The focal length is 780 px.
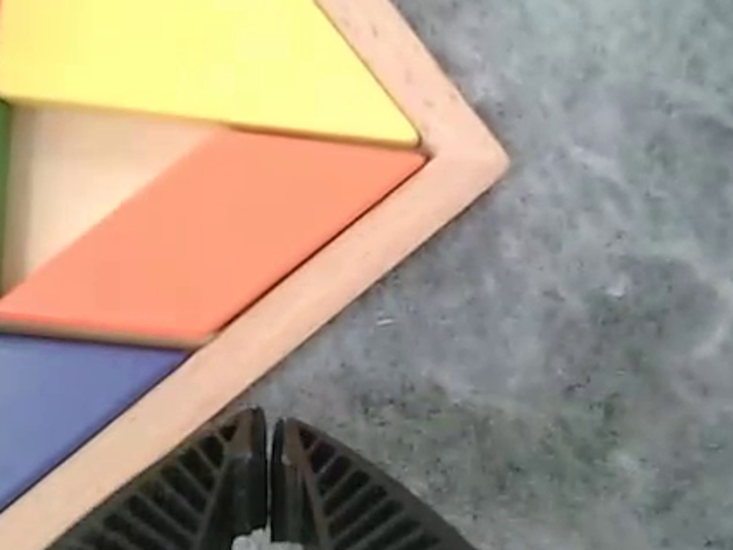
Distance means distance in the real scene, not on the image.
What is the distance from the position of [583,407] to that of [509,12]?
0.238 feet

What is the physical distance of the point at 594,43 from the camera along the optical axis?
0.145 meters

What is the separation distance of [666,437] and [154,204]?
0.102 meters

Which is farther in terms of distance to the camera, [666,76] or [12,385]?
[666,76]

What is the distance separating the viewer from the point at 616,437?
145 mm

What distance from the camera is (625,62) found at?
14.5cm

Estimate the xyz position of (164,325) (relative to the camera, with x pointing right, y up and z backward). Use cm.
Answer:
(-3.3, -0.8, -12.7)

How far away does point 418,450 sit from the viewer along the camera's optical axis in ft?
0.463

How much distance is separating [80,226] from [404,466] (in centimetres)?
7.1

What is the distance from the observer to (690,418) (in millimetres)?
147

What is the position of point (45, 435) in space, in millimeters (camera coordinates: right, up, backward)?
(-53, -26, -125)

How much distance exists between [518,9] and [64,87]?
79 mm

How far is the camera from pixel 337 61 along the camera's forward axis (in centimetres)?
13.0

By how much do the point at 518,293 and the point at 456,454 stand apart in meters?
0.031

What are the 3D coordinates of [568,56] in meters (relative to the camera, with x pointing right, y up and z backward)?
(0.036, 0.039, -0.144)

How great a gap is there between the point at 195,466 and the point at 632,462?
0.082m

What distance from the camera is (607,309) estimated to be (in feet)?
0.475

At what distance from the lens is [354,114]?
5.14 inches

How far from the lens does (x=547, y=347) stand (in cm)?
14.4

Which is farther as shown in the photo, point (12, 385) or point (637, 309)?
point (637, 309)
